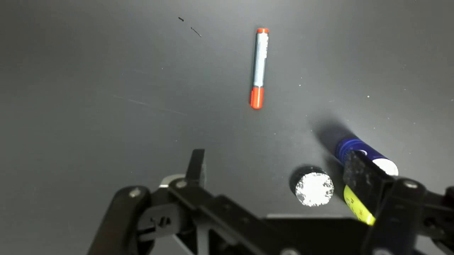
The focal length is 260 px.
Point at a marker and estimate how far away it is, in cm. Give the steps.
Position in the image: (262, 31)
Edge pixels: (255, 108), (263, 28)
Apparent size = √((263 - 255)² + (108 - 28)²) = 80 px
Physical size ≈ 13.3 cm
Distance from the camera = focal length · physical size / apparent size = 260 · 13.3 / 80 = 43.2 cm
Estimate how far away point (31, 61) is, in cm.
45.6
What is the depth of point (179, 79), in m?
0.458
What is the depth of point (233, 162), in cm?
50.3
